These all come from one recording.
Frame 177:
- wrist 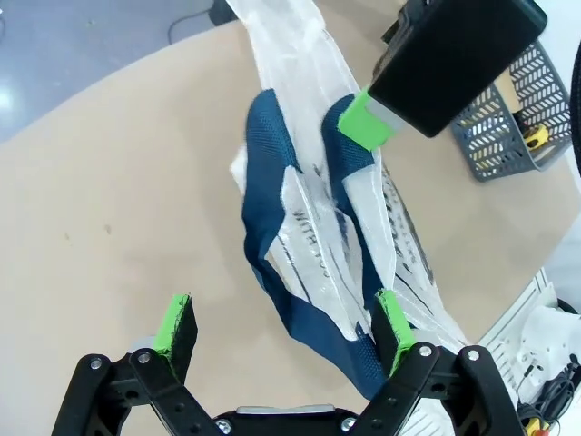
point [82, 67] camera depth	121 cm
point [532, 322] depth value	60 cm
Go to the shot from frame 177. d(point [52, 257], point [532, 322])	93 cm
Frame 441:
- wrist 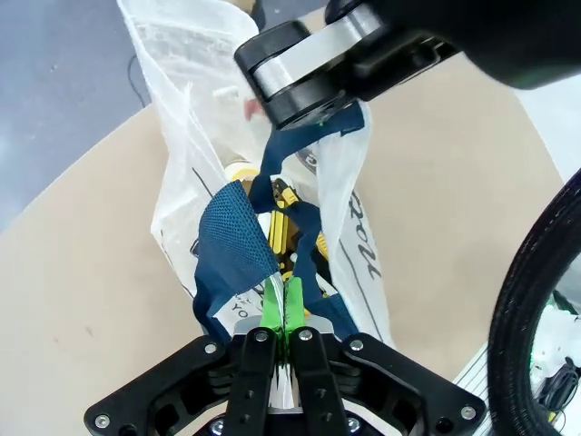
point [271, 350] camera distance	10 cm
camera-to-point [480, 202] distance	47 cm
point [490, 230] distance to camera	47 cm
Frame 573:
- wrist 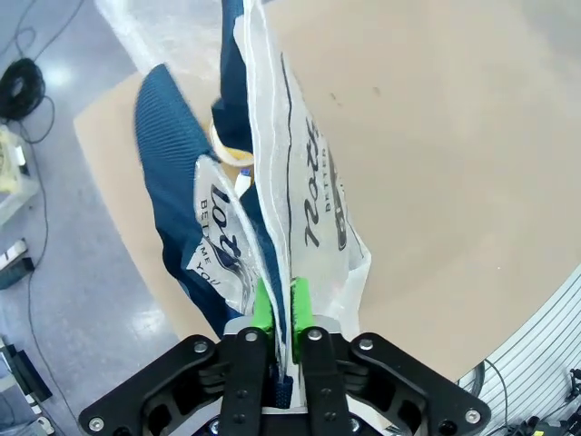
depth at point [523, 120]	40 cm
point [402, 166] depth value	39 cm
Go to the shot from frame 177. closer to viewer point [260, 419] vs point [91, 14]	Point [260, 419]
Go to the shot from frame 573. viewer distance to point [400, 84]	40 cm
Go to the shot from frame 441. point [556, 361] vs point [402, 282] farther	Point [556, 361]
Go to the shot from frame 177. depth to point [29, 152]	34 cm
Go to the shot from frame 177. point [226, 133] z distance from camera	39 cm
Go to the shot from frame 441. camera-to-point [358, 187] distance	44 cm
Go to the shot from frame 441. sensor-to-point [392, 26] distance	7 cm
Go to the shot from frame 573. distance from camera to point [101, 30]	127 cm
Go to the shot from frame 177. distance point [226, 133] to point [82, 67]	136 cm
